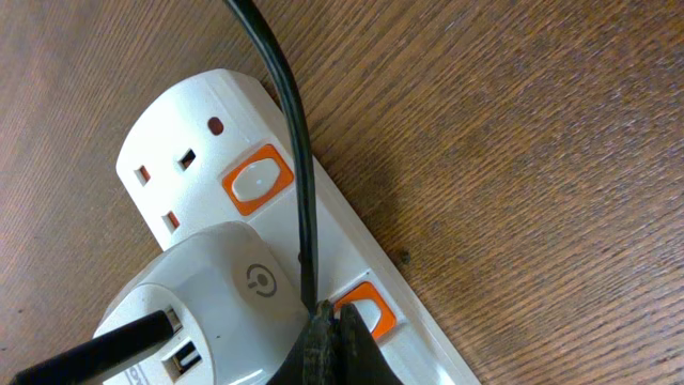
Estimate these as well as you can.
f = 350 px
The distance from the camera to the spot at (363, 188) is 13 cm.
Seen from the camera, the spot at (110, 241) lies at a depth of 19 cm.
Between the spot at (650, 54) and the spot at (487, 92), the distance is 4 cm.
